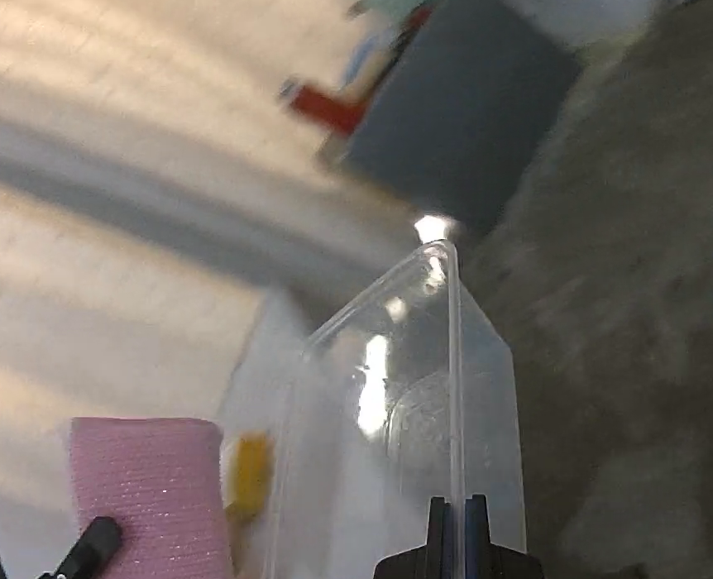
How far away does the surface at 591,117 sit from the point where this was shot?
It's 100 centimetres away.

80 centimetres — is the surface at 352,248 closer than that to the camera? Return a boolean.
false

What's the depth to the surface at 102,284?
It's about 117 centimetres away.

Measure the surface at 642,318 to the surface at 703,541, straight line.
The distance is about 35 centimetres.

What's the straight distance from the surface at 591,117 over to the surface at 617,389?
roughly 65 centimetres

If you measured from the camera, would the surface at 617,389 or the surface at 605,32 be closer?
The surface at 617,389, by the look of it.

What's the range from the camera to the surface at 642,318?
67 centimetres or so.

